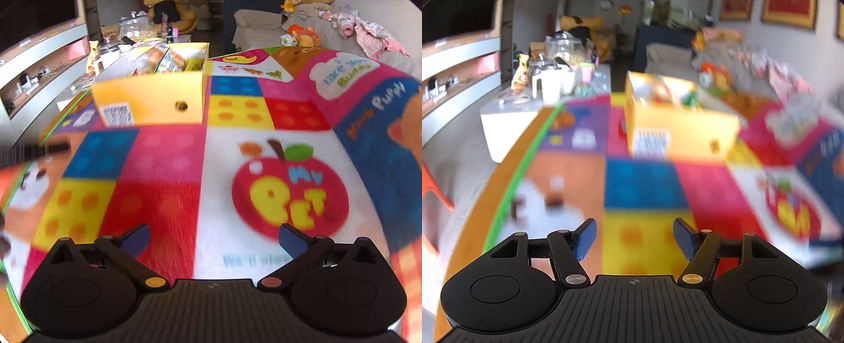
<question>Pick the farther one: the grey sofa at x=327, y=33 or the yellow cardboard box at x=153, y=103.</question>
<answer>The grey sofa.</answer>
<question>Can you tell how much farther the camera is from the point at x=69, y=120 than from the point at x=328, y=209?</question>
<answer>113 mm.</answer>
<question>If you stretched a string from the yellow cardboard box at x=153, y=103 straight to the grey sofa at x=327, y=33, how long would it be?</question>
<answer>1549 mm.</answer>
<question>What's the camera's distance to the point at x=309, y=123?</question>
<answer>270 mm.</answer>
<question>Report the depth value at the point at x=199, y=118.</question>
<answer>257 mm.</answer>
